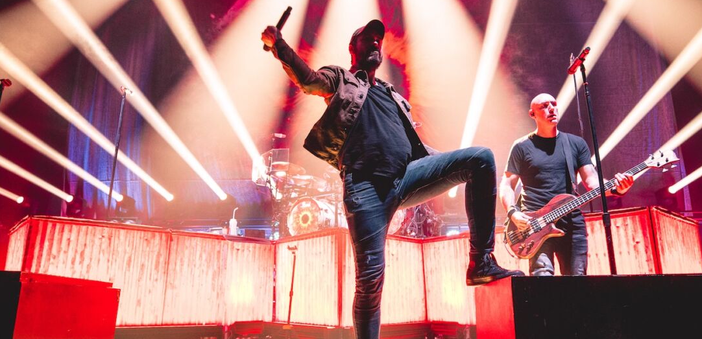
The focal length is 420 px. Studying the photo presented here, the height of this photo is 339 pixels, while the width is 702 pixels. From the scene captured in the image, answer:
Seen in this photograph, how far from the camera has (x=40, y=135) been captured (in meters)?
8.86

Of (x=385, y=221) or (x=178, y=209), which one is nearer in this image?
(x=385, y=221)

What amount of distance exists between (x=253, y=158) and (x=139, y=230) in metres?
5.10

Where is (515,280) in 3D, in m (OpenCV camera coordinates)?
(0.59, 0.39, 1.47)

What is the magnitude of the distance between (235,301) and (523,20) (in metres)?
8.53

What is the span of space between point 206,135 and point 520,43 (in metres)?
7.87

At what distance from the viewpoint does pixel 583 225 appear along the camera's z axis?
320 centimetres

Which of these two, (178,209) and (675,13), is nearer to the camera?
(675,13)

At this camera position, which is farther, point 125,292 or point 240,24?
point 240,24

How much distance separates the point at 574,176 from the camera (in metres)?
3.51

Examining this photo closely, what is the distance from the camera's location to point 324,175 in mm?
9752

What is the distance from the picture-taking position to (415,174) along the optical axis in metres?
2.04

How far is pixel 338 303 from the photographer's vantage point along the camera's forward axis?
203 inches

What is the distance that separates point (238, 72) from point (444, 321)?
807cm

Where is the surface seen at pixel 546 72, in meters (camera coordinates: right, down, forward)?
(4.57, -2.25, 9.48)

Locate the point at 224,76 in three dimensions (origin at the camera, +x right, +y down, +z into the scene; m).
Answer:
(-3.11, -2.33, 10.84)

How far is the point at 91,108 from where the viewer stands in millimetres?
10253

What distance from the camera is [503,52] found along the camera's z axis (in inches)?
384

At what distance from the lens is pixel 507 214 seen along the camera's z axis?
3.33 m

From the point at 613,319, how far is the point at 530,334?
0.28m

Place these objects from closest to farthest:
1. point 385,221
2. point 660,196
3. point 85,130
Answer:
point 385,221, point 660,196, point 85,130

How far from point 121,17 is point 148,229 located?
7190 mm

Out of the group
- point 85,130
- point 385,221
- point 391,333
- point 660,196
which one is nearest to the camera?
point 385,221
